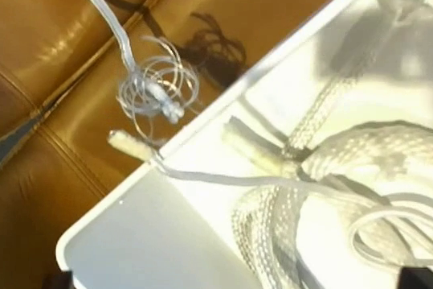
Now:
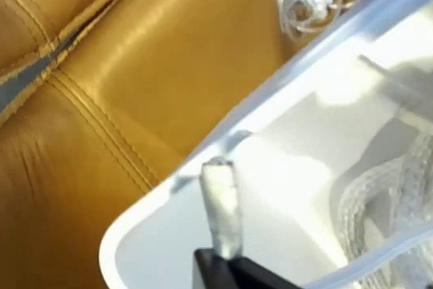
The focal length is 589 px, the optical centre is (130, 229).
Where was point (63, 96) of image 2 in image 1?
[47, 142]
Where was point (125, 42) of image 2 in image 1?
[87, 106]
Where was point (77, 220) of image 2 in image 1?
[56, 225]
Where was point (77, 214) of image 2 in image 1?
[56, 222]
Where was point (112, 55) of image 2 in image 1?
[79, 114]
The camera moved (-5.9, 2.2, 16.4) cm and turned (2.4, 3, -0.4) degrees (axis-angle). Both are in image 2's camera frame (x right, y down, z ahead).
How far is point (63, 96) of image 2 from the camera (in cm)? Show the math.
Match in image 1: (47, 142)
Lens distortion: small
With the camera's turn undone = (47, 142) rotated by (-2.4, -3, 0.4) degrees = (16, 166)
Shift in y = 166 - 96 = 70 px
Pixels from centre = 166 - 229 = -63 px
Depth = (focal length * move down - pixels from centre * move ahead) / shift = (589 * 2.2 - (-63) * 16.4) / 70 = (1295.8 - (-1033.2)) / 70 = 2329 / 70 = 33.3 cm
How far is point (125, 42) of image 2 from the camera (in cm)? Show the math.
Match in image 1: (87, 106)
Lens distortion: small
With the camera's turn undone = (87, 106) rotated by (-2.4, -3, 0.4) degrees = (57, 131)
Shift in y = 131 - 42 = 89 px
Pixels from centre = 131 - 229 = -98 px
Depth = (focal length * move down - pixels from centre * move ahead) / shift = (589 * 2.2 - (-98) * 16.4) / 89 = (1295.8 - (-1607.2)) / 89 = 2903 / 89 = 32.6 cm
